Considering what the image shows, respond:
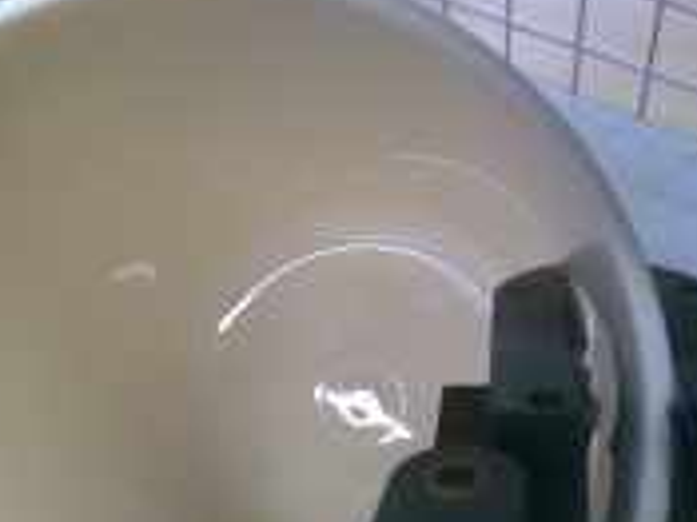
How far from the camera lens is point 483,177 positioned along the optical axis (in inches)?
5.58

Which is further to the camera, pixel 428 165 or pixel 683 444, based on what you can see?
pixel 428 165

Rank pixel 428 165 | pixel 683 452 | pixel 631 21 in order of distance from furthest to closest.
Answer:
1. pixel 631 21
2. pixel 428 165
3. pixel 683 452

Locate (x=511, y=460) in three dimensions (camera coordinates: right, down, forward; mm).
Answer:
(14, 17, 71)

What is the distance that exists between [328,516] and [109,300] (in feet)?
0.189

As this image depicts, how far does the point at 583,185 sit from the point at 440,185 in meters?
0.067

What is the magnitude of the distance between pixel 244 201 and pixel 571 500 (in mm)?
110

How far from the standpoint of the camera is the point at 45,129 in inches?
5.36

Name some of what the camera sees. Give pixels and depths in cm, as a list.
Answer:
- bowl [157,364]: 18.2 cm

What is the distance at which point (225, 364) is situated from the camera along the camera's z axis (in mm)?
183

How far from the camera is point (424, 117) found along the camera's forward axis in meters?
0.132

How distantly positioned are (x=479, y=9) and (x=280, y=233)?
7.80 inches

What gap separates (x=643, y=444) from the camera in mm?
77

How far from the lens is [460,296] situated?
16.9 cm

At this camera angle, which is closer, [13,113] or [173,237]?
[13,113]

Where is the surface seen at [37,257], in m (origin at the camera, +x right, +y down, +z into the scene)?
(-0.049, 0.000, 0.154)

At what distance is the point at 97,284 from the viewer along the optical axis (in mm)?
170

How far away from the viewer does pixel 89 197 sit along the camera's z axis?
0.507 feet
